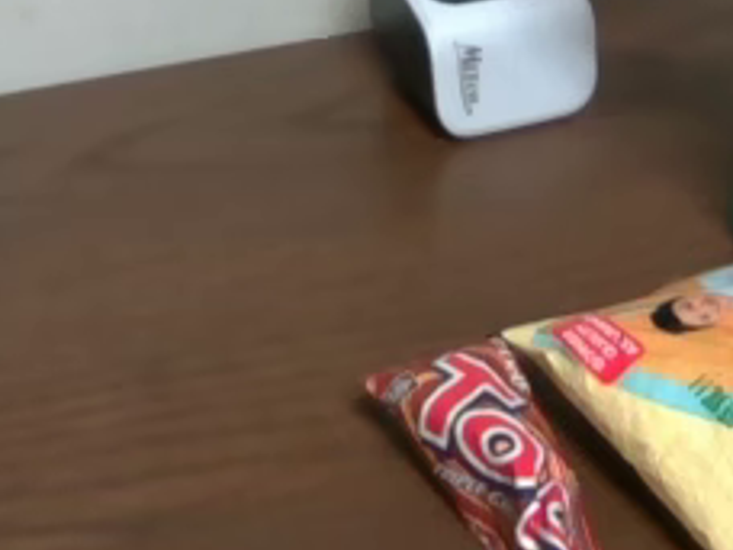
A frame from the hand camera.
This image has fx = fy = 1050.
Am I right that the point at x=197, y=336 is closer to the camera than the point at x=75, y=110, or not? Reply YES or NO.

YES

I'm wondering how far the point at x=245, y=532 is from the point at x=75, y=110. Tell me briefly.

~12.7 inches

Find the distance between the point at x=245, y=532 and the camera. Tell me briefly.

That's 12.7 inches.

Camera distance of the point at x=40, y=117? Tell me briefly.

It's about 22.1 inches away.

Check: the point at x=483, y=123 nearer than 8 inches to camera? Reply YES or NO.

NO

